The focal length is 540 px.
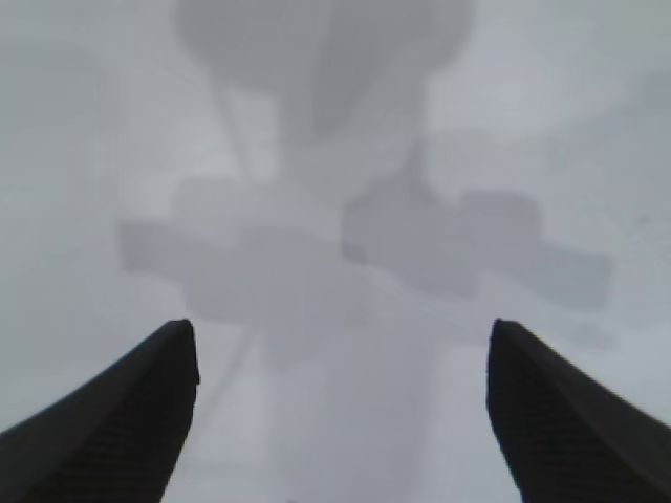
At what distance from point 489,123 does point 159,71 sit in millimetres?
113

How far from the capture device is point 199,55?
18.4 centimetres

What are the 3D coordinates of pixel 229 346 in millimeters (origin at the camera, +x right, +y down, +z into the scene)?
(-45, 44, 217)

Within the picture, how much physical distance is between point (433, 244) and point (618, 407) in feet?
0.351

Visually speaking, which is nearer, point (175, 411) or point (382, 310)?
point (175, 411)

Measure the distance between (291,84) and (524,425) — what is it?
128 millimetres

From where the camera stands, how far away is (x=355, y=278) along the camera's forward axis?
0.655ft

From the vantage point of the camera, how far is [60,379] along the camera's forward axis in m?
0.235

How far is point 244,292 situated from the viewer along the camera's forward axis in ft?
0.684

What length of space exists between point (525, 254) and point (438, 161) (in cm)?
4.4

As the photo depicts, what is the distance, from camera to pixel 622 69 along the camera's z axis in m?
0.167

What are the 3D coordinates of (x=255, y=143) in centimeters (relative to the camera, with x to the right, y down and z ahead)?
(-3.1, -3.3, 19.0)

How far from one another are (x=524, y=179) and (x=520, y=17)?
50 millimetres

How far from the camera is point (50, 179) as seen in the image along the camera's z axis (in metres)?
0.207

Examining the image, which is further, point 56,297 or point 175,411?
point 56,297

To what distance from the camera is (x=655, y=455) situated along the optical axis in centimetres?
7.4

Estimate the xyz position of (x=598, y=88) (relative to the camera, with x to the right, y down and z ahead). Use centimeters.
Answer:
(7.9, -4.6, 16.9)

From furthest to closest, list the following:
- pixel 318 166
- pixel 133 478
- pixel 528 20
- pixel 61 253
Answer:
pixel 61 253
pixel 318 166
pixel 528 20
pixel 133 478

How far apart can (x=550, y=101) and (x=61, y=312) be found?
203 mm

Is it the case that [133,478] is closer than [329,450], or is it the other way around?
[133,478]

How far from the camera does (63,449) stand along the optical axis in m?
0.071

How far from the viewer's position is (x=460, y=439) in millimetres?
213

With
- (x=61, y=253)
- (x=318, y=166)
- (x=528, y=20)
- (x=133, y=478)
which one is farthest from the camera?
(x=61, y=253)
